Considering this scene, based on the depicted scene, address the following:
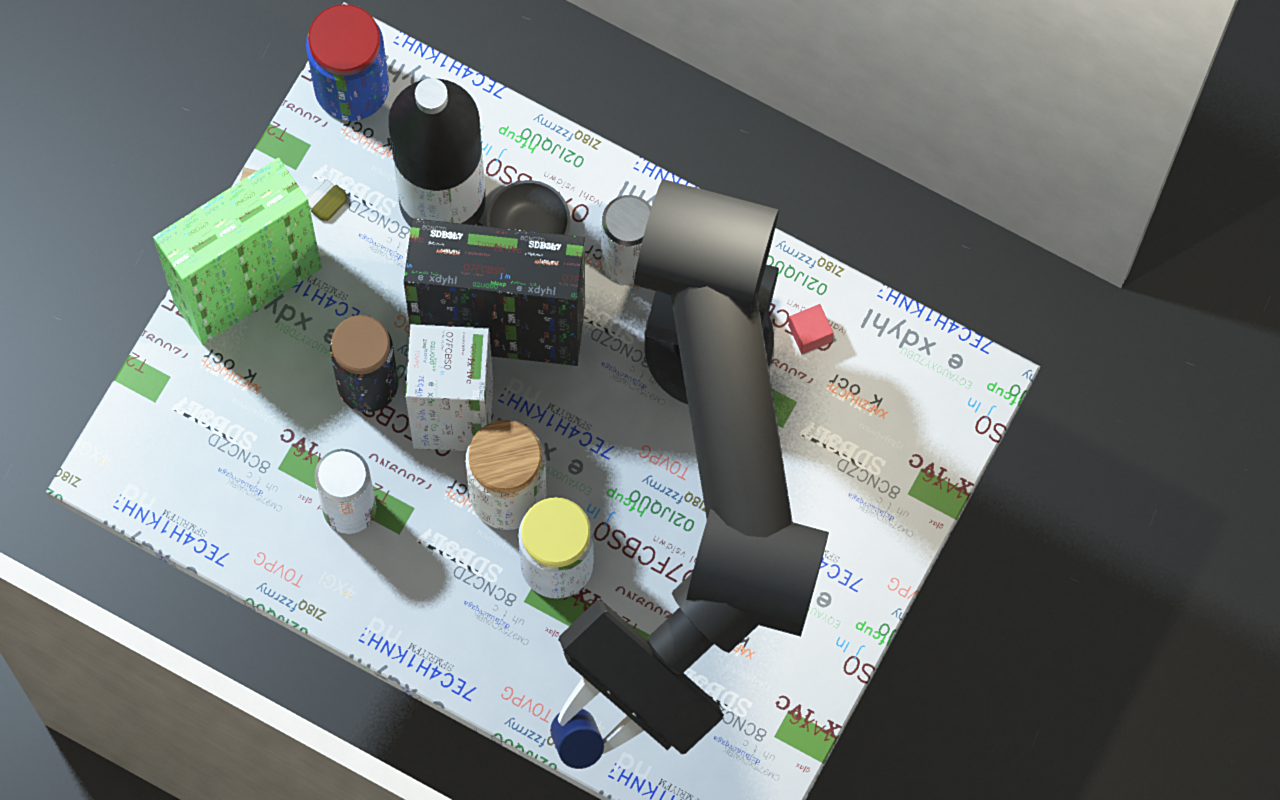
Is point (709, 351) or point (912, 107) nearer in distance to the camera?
point (709, 351)

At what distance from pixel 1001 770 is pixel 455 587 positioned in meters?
0.851

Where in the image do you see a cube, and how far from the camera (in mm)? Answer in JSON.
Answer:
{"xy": [810, 329], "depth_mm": 4244}

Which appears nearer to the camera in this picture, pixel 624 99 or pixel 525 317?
pixel 525 317

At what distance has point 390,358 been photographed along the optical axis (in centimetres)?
413.4

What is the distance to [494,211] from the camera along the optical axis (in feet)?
14.079

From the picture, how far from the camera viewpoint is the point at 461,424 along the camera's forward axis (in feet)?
13.599

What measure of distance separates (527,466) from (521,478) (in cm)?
1.3

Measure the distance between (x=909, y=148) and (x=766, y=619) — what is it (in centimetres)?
121.6

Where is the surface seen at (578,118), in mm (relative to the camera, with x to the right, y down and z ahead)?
(-72, -328, 4982)

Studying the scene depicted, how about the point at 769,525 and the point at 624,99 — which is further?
the point at 624,99

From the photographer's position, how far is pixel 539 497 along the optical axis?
416.1cm

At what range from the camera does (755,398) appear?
3765 mm

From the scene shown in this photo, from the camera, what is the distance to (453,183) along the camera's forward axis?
13.584ft

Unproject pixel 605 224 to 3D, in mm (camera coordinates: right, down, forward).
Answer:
(-34, -171, 4167)

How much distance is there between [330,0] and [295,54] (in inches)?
3.09

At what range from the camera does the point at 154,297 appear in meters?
4.916

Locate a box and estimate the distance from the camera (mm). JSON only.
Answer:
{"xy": [499, 287], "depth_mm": 4056}

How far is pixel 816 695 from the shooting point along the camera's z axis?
4.176 metres
